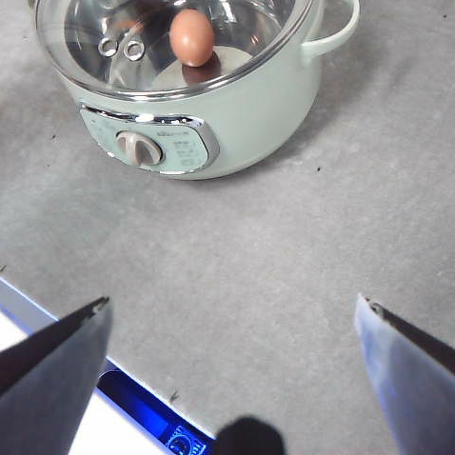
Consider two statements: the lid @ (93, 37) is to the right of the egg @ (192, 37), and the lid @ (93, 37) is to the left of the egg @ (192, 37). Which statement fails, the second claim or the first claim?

the first claim

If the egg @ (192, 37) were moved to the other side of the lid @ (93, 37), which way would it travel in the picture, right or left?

left

